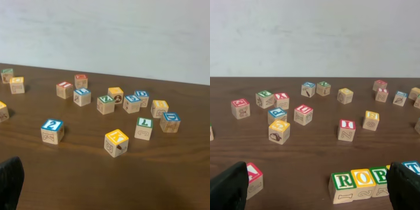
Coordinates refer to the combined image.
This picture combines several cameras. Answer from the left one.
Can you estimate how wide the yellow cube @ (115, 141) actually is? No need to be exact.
To fit around the yellow cube @ (115, 141), the fingers should spread 5 centimetres.
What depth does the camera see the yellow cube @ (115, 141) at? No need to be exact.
From the viewpoint of this photo, the yellow cube @ (115, 141) is 31 centimetres away.
